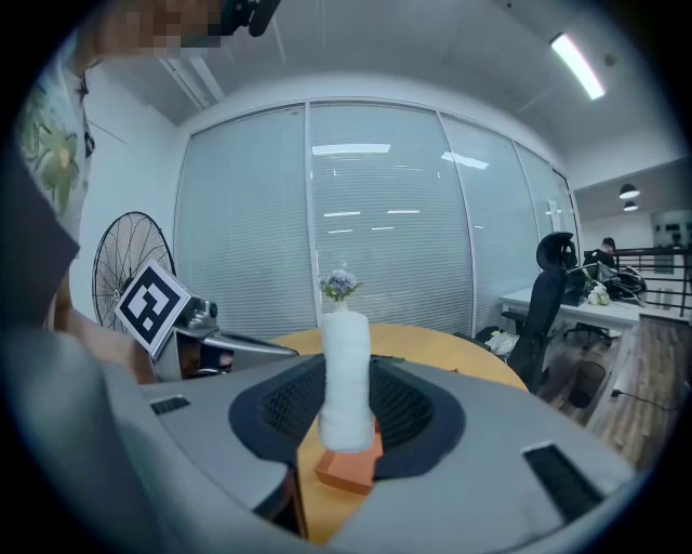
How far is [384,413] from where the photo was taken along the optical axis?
82mm

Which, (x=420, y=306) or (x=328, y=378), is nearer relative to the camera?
(x=328, y=378)

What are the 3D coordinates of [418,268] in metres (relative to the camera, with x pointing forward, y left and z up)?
(1.007, -0.477, 0.036)

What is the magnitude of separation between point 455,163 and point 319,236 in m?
1.230

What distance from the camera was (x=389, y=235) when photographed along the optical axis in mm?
991

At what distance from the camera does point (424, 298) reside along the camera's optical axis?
1.015 m

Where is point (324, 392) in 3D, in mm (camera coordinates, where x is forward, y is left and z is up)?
(100, 15, -83)

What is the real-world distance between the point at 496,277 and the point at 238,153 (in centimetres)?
222.5

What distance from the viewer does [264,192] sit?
0.933 metres

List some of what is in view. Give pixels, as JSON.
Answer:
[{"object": "box", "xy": [348, 467]}]

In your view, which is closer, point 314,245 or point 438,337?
point 438,337

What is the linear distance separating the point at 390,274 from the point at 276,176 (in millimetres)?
983

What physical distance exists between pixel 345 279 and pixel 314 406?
471mm

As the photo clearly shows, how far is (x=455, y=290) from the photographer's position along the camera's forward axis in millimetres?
1027

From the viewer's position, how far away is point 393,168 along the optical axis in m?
0.981

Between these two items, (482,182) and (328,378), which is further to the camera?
(482,182)

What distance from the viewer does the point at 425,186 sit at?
0.996 meters

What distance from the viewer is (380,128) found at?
38.21 inches
